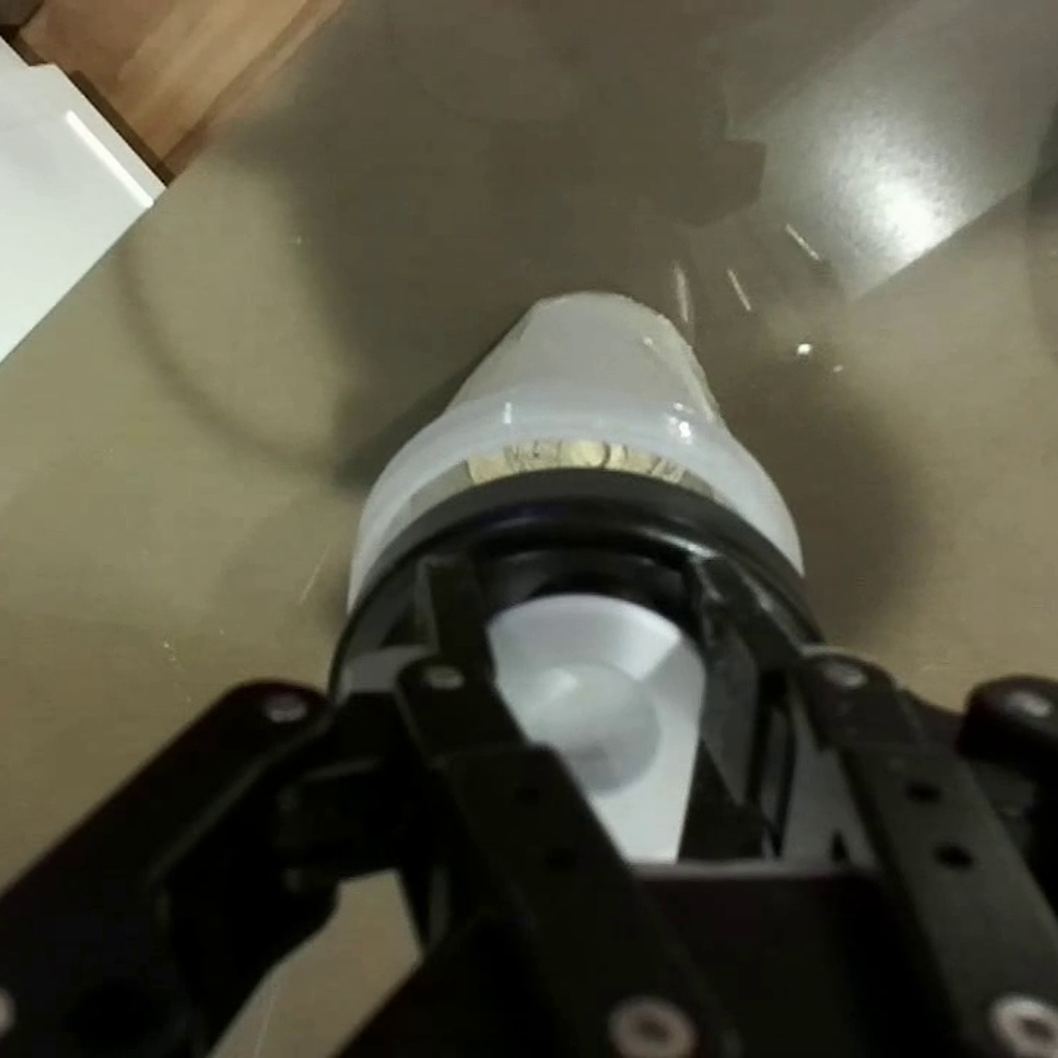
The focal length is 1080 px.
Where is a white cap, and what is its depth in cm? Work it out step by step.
Position in the image: (597, 663)
Edge pixels: (537, 599), (690, 789)
Size in the image = √((690 − 537)² + (789 − 599)²) = 244 px
True size ≈ 4.0 cm
Distance from the camera = focal length × true size / size in the image = 1080 × 4.0 / 244 = 17.7 cm
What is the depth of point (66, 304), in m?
0.350
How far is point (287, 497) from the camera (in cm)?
36.6
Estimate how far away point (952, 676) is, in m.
0.356
